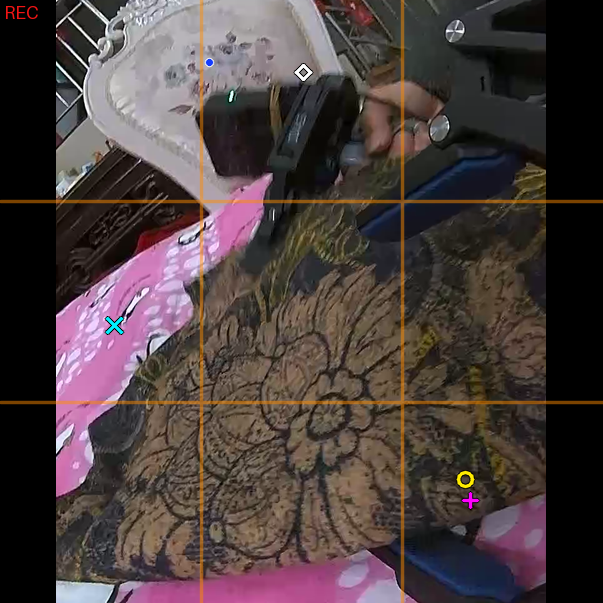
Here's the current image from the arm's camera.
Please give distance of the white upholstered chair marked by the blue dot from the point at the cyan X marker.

52.8 cm

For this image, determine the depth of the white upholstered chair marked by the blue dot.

59.9 cm

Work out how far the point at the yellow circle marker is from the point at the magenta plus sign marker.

0.5 cm

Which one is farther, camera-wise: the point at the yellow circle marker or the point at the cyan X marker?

the point at the cyan X marker

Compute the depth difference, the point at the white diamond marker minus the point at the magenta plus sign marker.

57.7 cm

